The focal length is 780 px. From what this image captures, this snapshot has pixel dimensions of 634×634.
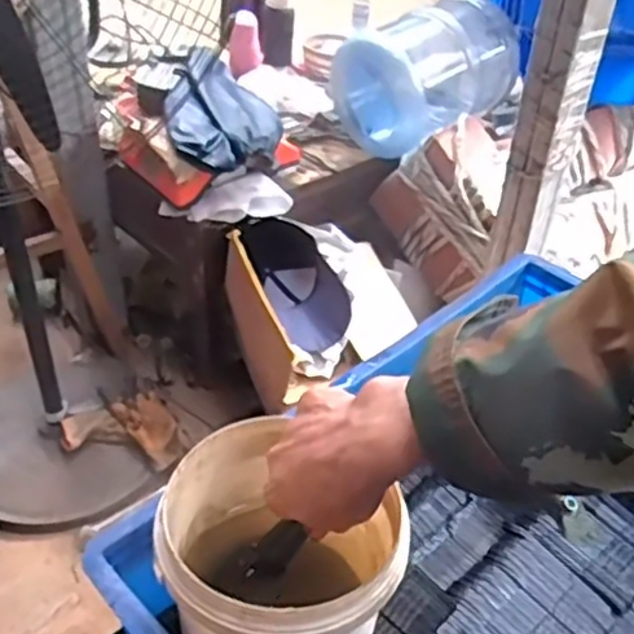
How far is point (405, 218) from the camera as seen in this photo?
6.151 ft

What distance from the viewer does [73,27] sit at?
1.521 meters

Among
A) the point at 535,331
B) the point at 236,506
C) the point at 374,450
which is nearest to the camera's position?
the point at 535,331

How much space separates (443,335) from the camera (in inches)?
16.30

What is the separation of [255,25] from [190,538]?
185.3cm

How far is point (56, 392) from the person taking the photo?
1.681 meters

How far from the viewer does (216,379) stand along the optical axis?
6.138ft

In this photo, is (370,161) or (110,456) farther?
(370,161)

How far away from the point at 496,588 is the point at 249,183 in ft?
3.865

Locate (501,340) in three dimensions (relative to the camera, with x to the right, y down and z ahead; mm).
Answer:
(91, 12, 384)

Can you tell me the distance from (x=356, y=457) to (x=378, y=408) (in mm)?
30

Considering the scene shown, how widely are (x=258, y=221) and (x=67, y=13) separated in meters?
0.521

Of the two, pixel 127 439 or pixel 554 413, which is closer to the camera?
pixel 554 413

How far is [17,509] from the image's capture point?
4.982 ft

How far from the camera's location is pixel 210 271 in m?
1.638

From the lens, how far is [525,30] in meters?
1.826

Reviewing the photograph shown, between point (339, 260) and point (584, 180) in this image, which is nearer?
point (339, 260)

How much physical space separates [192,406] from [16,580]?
54.3 cm

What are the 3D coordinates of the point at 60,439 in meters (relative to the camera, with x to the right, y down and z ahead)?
(-0.520, 0.248, 1.592)

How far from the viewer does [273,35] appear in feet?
7.451

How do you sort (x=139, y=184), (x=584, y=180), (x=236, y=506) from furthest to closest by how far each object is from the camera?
(x=584, y=180), (x=139, y=184), (x=236, y=506)

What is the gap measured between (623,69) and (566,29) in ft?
2.255

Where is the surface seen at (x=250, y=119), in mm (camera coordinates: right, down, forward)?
(-130, -386, 1551)
